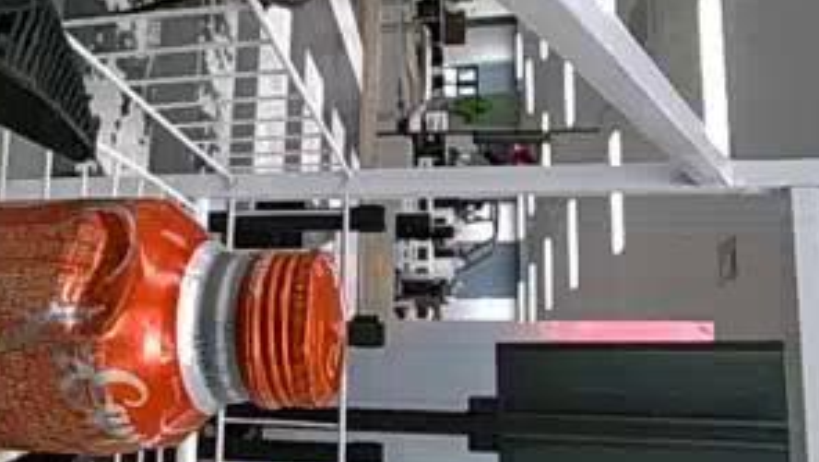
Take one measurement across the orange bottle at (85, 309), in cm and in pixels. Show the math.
Actual size ≈ 5.9 cm
Endpoints: (85, 200), (85, 452)
Size in pixels = 452 - 200 = 252 px
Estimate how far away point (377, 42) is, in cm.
664.4
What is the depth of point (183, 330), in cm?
13.1
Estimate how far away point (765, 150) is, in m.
3.194
